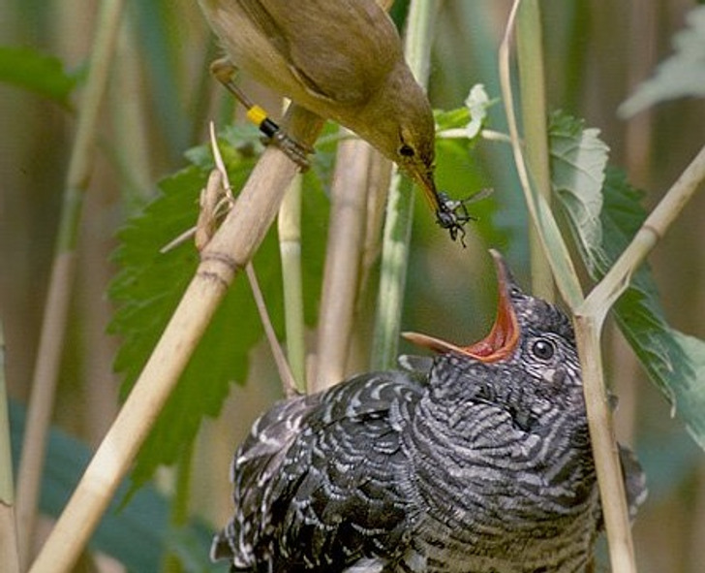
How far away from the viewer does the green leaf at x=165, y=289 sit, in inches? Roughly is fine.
25 in
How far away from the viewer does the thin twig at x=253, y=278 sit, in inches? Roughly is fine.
23 in
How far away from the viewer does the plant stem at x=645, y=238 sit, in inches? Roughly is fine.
19 in
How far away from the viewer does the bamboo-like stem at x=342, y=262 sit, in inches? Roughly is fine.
24 in
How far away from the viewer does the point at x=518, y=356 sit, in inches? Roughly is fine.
23 in
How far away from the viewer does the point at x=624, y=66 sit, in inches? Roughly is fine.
32 in
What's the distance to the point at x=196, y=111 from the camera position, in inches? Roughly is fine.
29 in
